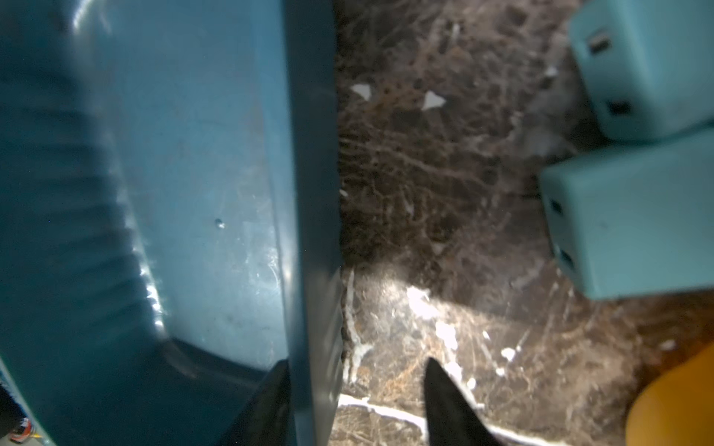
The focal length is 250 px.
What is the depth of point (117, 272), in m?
0.153
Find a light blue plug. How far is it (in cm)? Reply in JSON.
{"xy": [628, 199], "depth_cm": 7.0}
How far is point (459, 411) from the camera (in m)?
0.069
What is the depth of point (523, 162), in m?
0.096
